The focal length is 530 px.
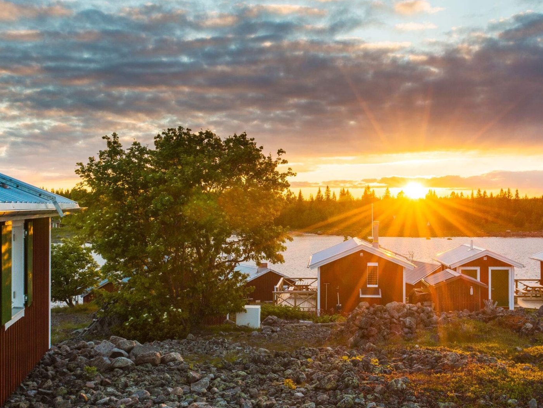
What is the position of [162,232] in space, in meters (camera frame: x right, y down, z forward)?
(-3.67, 0.96, 18.60)

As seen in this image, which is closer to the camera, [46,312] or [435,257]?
[46,312]

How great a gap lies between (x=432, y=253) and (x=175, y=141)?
54.4 m

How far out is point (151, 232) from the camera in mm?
18428

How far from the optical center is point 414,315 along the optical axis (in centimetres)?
1946

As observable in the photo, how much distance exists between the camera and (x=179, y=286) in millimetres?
19404

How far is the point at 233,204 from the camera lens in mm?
18539

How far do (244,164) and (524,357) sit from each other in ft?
35.8

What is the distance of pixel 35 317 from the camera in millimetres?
11473

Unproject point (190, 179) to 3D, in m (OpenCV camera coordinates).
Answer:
(-2.67, -0.82, 18.18)

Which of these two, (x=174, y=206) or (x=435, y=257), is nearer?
(x=174, y=206)

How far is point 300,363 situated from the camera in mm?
12046

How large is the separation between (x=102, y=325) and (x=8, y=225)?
1290 cm

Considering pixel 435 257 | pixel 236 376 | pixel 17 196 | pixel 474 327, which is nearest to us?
pixel 17 196

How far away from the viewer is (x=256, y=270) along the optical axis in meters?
36.0

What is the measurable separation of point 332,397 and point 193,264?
35.6 ft

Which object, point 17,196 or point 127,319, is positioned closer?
point 17,196

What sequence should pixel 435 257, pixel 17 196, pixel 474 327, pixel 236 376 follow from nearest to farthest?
1. pixel 17 196
2. pixel 236 376
3. pixel 474 327
4. pixel 435 257

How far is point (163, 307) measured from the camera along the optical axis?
18.8 meters

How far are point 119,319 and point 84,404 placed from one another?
1159cm

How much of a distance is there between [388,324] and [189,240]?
7427 mm

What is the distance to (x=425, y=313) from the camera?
63.7ft

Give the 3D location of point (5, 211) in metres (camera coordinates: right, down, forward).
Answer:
(-3.34, 0.09, 7.03)
